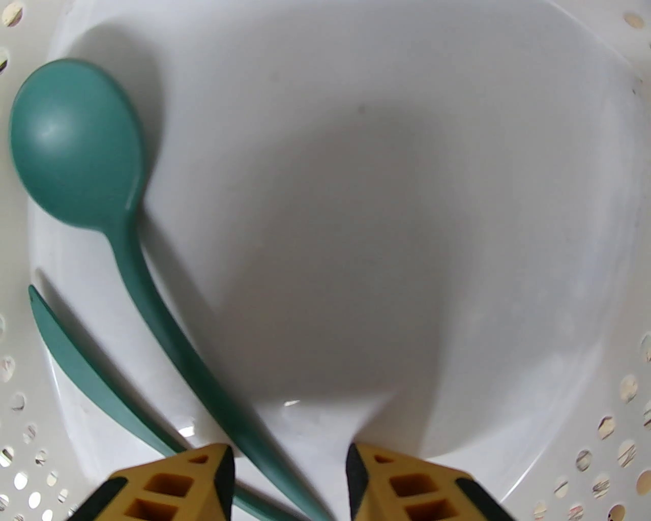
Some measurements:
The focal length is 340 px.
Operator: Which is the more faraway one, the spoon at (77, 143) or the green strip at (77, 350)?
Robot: green strip
